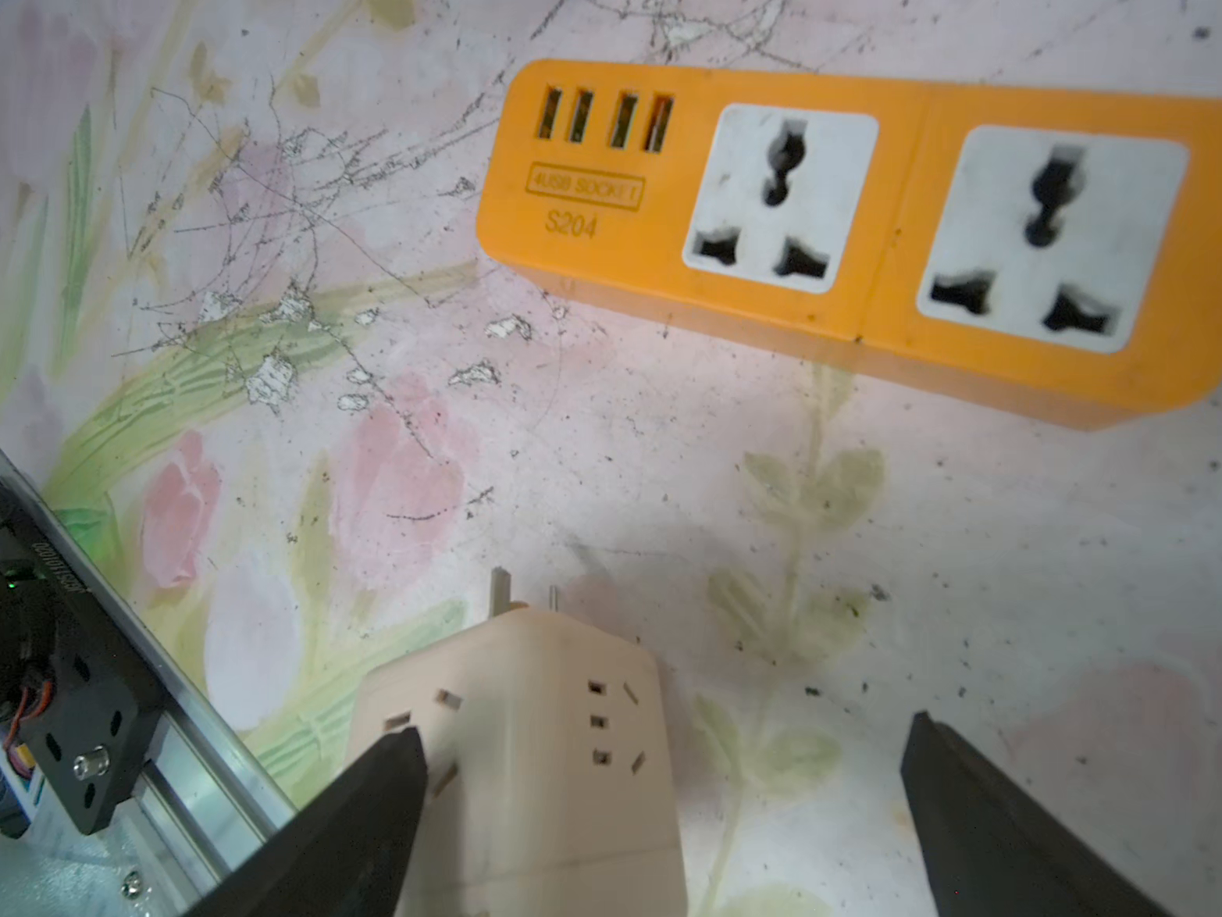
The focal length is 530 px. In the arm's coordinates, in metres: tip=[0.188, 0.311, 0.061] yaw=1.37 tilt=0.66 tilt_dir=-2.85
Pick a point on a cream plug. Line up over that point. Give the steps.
Cream plug: pixel (533, 756)
Going straight down, the gripper lands at: (727, 680)
Gap right in the picture: about -0.018 m
Gap up in the picture: about 0.002 m
Picture right, in the arm's axes = (cos(yaw), sin(yaw)) = (cos(1.37), sin(1.37)) = (0.199, 0.980)
Picture up, in the arm's axes = (-sin(yaw), cos(yaw)) = (-0.980, 0.199)
Move = gap right * picture right + gap up * picture up = -0.018 * (0.199, 0.980) + 0.002 * (-0.980, 0.199) = (-0.006, -0.017) m
Target = tip + move = (0.188, 0.311) + (-0.006, -0.017) = (0.182, 0.294) m
Distance to move = sqrt((-0.006)^2 + (-0.017)^2) = 0.018 m
Lined up to begin with (within 0.02 m)? 0.018 < 0.02, so yes
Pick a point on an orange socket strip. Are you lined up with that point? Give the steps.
Orange socket strip: pixel (892, 236)
Going straight down, the gripper lands at: (727, 680)
Gap right in the picture: about 0.043 m
Gap up in the picture: about 0.091 m
Picture right, in the arm's axes = (cos(yaw), sin(yaw)) = (cos(1.37), sin(1.37)) = (0.199, 0.980)
Picture up, in the arm's axes = (-sin(yaw), cos(yaw)) = (-0.980, 0.199)
Move = gap right * picture right + gap up * picture up = 0.043 * (0.199, 0.980) + 0.091 * (-0.980, 0.199) = (-0.081, 0.060) m
Target = tip + move = (0.188, 0.311) + (-0.081, 0.060) = (0.107, 0.371) m
Distance to move = sqrt((-0.081)^2 + 0.060^2) = 0.101 m
Lined up (within 0.02 m)? 0.101 >= 0.02, so no
